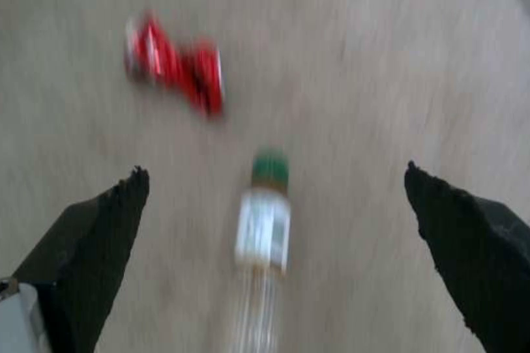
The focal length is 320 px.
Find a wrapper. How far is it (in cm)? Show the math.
Location: (176, 65)
Opposite edges: (126, 34), (222, 85)
Span in pixels = √((222 − 126)² + (85 − 34)²) = 109 px
Actual span ≈ 11.0 cm
Depth = focal length × actual span / span in pixels = 320 × 11.0 / 109 = 32.3 cm
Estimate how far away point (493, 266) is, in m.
0.08
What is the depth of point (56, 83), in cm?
35.0
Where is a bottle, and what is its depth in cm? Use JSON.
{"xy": [262, 233], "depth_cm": 28.4}
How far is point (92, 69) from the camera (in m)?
0.36
